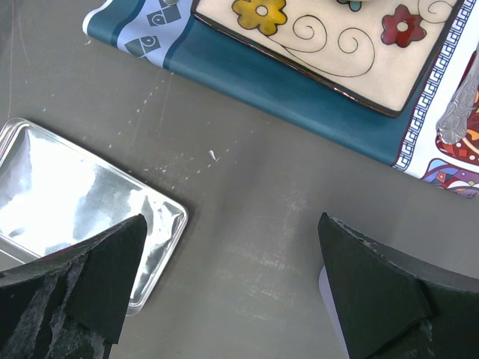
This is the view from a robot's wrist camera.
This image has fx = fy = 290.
Teleop check — nudging the hand 31 cm forward, would it still be short of the flowered plate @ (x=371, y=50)? Answer yes or no. no
How far left/right must the TCP travel to sit in line with the flowered plate? right: 12.4 cm
